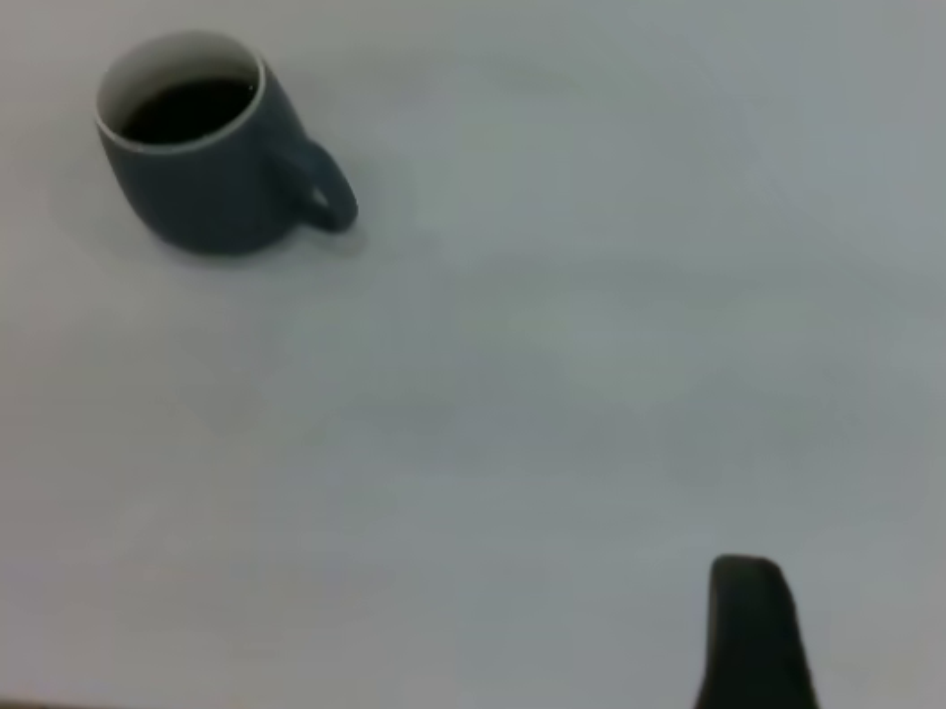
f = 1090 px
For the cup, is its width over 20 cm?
no

